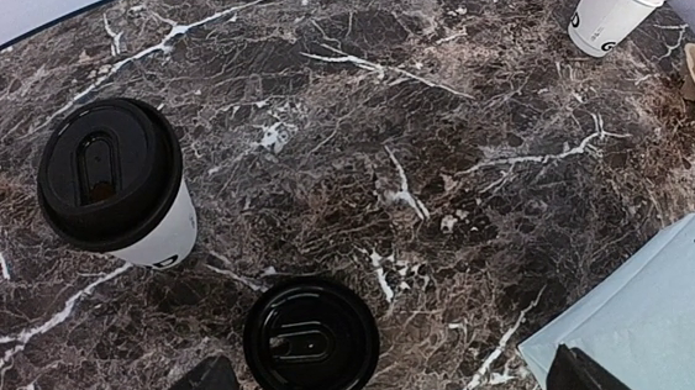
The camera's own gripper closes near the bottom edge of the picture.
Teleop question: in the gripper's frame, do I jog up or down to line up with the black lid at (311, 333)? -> Down
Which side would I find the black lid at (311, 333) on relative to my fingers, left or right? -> Left
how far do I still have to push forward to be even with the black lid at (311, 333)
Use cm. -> 13.4 cm
